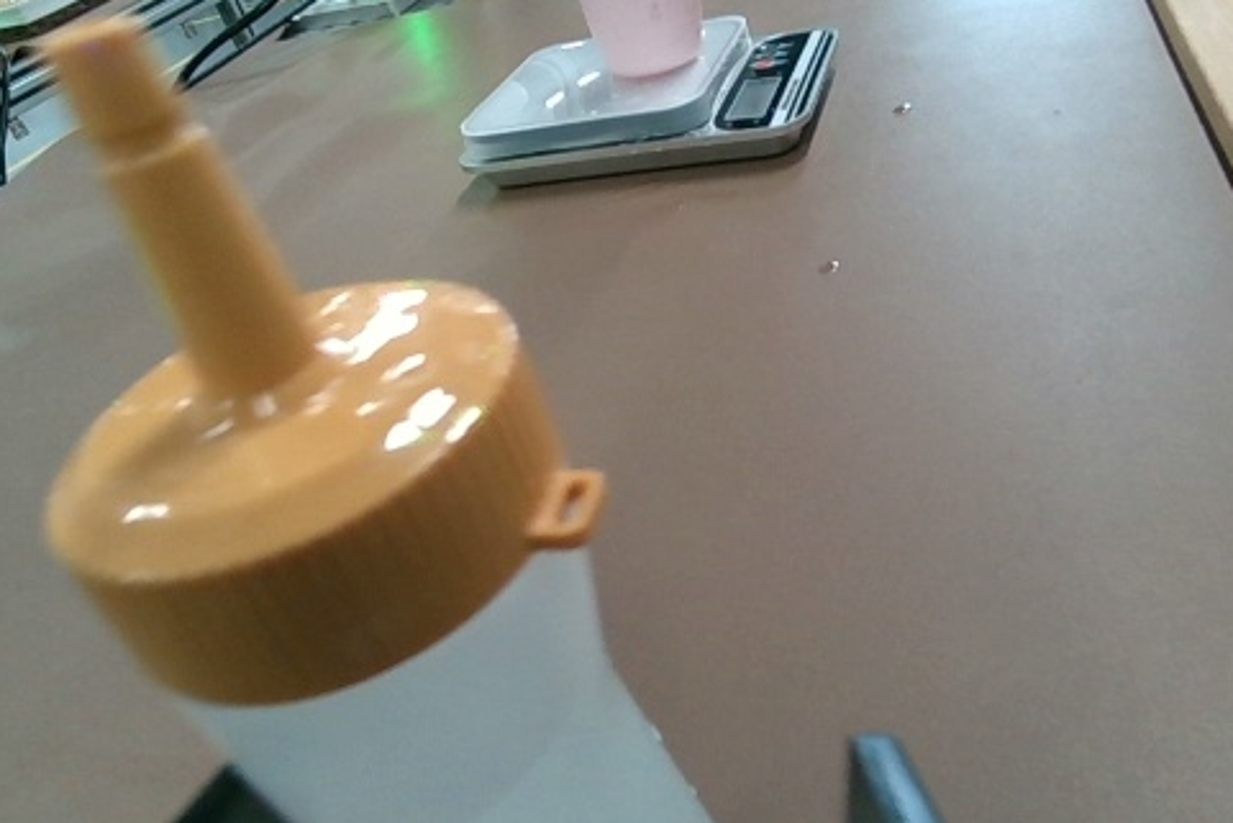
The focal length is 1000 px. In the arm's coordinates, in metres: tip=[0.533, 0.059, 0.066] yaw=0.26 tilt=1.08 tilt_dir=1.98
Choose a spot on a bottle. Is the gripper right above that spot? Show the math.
Bottle: pixel (467, 780)
Going straight down, the gripper lands at: (584, 760)
Error right in the image ≈ -0.001 m
Error up in the image ≈ -0.029 m
Image right, in the arm's axes = (cos(yaw), sin(yaw)) = (cos(0.26), sin(0.26)) = (0.966, 0.257)
Image up, in the arm's axes = (-sin(yaw), cos(yaw)) = (-0.257, 0.966)
Move = error right × image right + error up × image up = -0.001 × (0.966, 0.257) + (-0.029) × (-0.257, 0.966) = (0.006, -0.028) m
Target = tip + move = (0.533, 0.059) + (0.006, -0.028) = (0.539, 0.031) m
Distance to move = √(0.006² + (-0.028)²) = 0.029 m
Lined up (within 0.02 m)? 0.029 ≥ 0.02, so no
